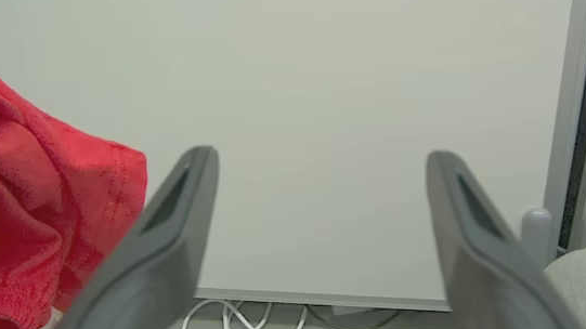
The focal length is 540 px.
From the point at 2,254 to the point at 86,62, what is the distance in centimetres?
57.4

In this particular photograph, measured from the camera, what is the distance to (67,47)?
0.740 metres

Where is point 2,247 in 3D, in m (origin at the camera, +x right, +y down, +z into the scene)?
(-0.119, 0.034, 0.226)

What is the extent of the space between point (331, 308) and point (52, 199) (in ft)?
2.410

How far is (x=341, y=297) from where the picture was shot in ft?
2.753

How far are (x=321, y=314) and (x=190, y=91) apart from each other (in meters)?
0.442

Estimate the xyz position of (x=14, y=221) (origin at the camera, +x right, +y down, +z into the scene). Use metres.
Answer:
(-0.113, 0.023, 0.223)

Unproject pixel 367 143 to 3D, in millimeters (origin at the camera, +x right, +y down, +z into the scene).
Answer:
(101, -29, 729)

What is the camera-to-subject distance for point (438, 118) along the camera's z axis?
69.9 cm

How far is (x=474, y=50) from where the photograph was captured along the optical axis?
0.655 meters

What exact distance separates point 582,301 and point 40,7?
2.376ft

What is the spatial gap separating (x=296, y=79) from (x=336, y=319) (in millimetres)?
426

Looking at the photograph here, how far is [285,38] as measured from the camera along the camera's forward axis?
0.687 m

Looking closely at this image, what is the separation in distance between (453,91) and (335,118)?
161 millimetres

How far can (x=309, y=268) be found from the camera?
0.827m

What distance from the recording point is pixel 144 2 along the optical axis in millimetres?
697

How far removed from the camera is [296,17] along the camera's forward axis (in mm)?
674

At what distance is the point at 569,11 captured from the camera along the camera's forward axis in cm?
61.8
